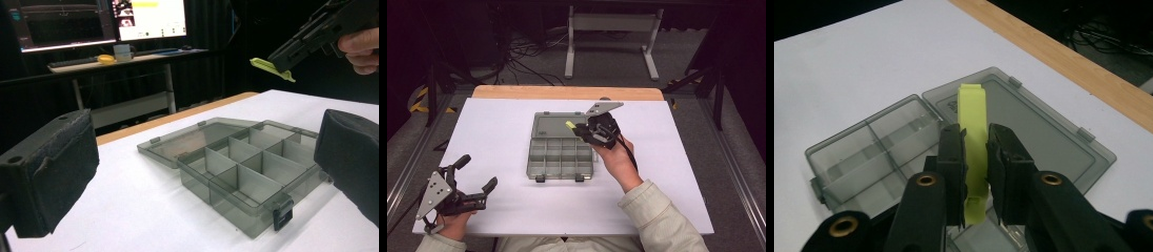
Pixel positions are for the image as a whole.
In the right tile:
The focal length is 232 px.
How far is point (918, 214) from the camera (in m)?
0.055
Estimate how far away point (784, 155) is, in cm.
26.8
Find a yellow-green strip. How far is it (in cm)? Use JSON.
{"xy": [973, 133], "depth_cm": 9.3}
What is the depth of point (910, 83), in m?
0.341
